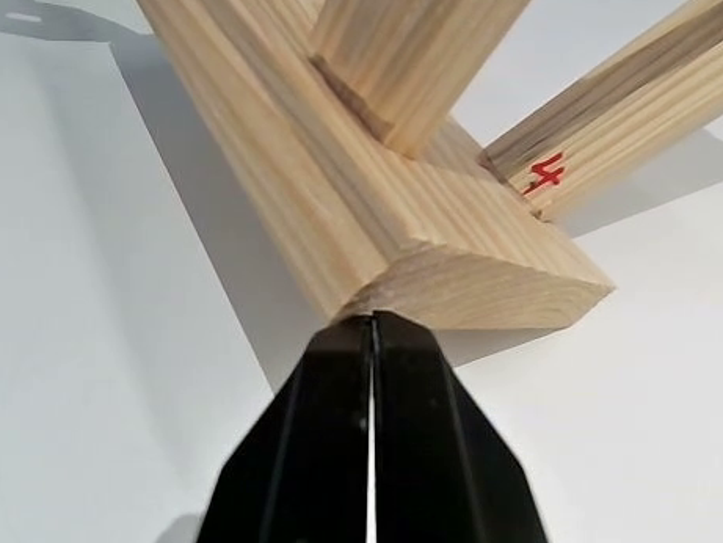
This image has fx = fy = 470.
Taking 10 centimeters as the threshold, is the surface at (90,284) beyond it from the camera?
A) Yes B) No
A
So how far away from us is the surface at (646,77) in this picture?
A) 12.1 centimeters B) 17.3 centimeters
B
Compared with the surface at (493,358), is the surface at (41,506) farther from the camera?
A) No B) Yes
A
